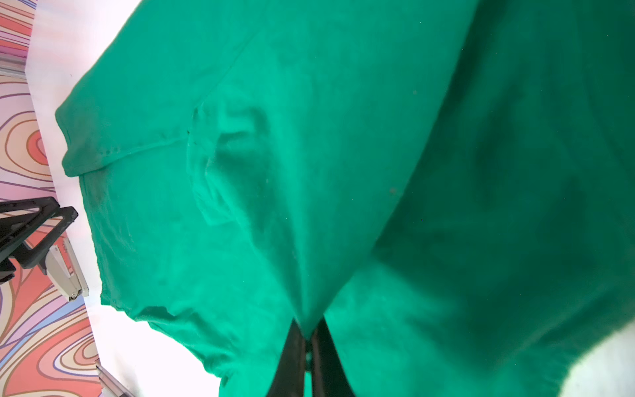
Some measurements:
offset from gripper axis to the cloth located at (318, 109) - 1 cm right, 8 cm up.
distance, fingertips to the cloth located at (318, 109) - 9 cm.
